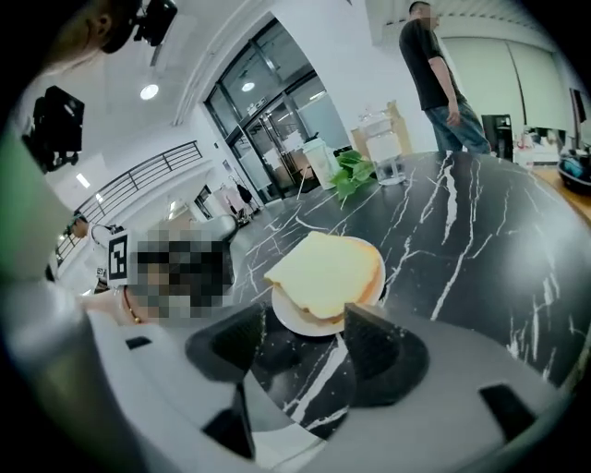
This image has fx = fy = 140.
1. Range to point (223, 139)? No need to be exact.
3.8m
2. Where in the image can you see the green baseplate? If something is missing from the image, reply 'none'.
none
